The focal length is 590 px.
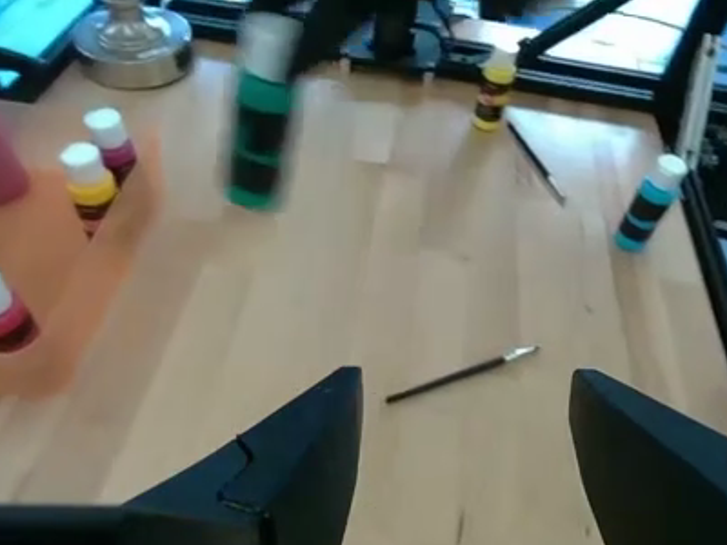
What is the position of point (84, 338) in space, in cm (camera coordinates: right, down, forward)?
(-21.0, 5.1, 46.0)

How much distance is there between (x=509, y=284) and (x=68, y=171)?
14.64 inches

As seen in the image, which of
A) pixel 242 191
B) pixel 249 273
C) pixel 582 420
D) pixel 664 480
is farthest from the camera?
pixel 249 273

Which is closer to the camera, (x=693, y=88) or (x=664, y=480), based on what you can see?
(x=664, y=480)

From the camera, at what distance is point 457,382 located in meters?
0.461

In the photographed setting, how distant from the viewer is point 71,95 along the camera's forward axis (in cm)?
67.5

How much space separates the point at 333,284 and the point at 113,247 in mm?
179

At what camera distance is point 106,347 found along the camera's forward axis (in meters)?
0.465

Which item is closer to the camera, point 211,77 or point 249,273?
point 249,273

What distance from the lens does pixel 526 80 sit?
744mm

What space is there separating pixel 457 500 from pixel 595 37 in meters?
0.717

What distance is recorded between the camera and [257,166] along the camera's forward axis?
12.26 inches

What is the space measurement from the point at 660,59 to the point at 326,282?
603 millimetres

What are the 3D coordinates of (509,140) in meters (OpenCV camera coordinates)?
(0.172, -0.154, 0.679)

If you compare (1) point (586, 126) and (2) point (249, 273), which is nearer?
(2) point (249, 273)

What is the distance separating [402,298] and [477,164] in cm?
21.3

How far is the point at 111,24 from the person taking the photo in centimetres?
68.0

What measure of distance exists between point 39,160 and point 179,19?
0.816 ft

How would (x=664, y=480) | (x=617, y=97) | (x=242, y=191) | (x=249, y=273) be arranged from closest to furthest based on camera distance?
(x=664, y=480) < (x=242, y=191) < (x=249, y=273) < (x=617, y=97)

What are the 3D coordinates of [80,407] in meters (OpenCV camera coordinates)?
(-0.200, 0.097, 0.431)

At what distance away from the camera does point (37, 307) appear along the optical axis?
48.5 centimetres

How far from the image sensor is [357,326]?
0.492 m

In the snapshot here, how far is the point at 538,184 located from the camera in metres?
0.630
